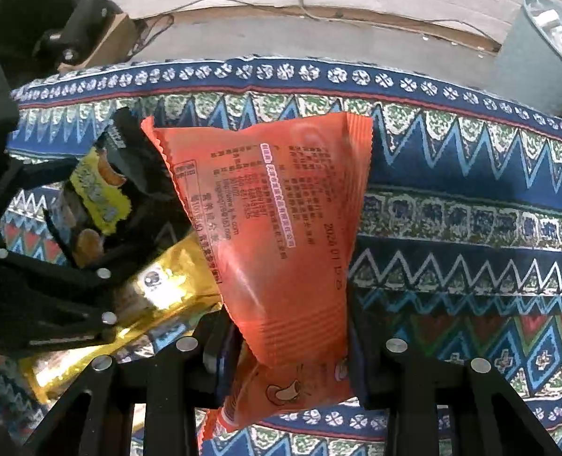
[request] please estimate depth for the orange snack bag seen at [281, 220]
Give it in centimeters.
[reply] It's about 9.5 centimeters away.
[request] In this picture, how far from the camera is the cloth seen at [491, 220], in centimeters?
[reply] The camera is 13.2 centimeters from the cloth seen at [491, 220].
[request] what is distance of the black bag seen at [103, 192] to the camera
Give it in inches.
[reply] Somewhere near 5.3 inches.
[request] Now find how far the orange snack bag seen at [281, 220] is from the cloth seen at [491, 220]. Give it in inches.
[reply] I get 4.8 inches.
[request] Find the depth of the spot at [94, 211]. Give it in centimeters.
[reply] The spot at [94, 211] sits about 13.3 centimeters away.
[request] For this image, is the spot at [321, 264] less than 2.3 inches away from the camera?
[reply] no
